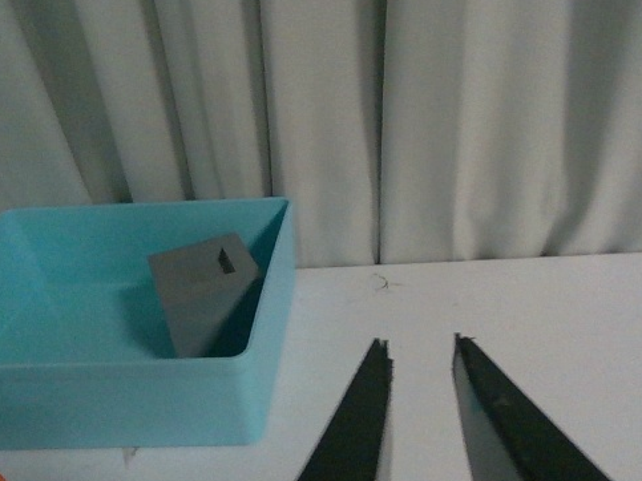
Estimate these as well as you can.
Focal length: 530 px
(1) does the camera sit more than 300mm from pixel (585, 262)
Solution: Yes
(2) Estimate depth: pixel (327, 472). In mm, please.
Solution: 66mm
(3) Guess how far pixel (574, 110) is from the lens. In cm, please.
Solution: 49.9cm
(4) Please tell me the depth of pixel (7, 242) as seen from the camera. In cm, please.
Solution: 57.8cm
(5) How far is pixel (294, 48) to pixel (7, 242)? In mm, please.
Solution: 368mm
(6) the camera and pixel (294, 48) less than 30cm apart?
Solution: No
